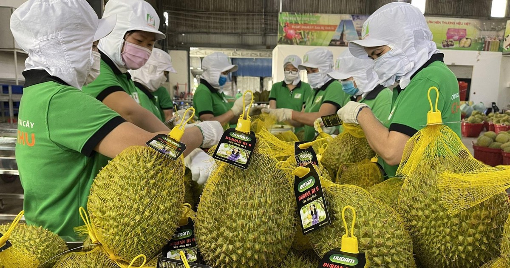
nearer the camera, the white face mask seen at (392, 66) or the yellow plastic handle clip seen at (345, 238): yellow plastic handle clip
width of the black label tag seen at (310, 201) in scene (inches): 2.1
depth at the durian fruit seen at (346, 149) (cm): 126.2
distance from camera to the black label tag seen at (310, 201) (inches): 27.4
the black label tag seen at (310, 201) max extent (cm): 12.2
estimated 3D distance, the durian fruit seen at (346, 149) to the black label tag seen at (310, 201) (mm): 608
